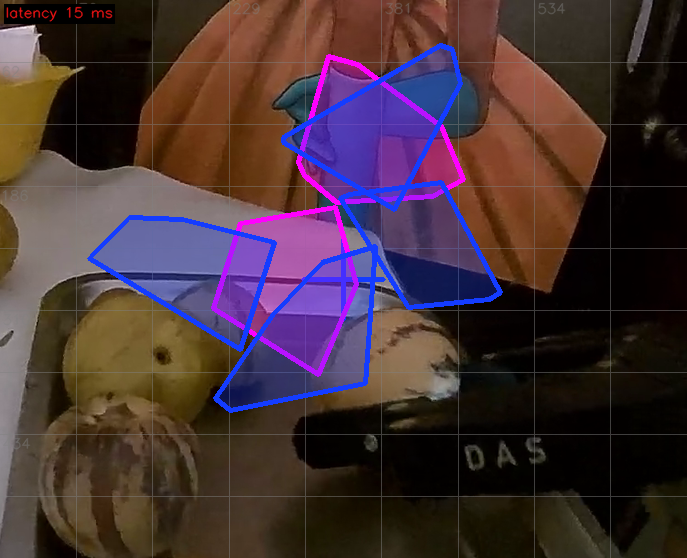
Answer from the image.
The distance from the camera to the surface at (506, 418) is 15.0 centimeters.
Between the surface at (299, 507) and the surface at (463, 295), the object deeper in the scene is the surface at (463, 295).
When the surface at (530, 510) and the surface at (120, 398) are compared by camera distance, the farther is the surface at (530, 510).
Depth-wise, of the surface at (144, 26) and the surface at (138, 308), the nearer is the surface at (138, 308).
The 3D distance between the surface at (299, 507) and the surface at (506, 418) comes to 10.6 centimeters.
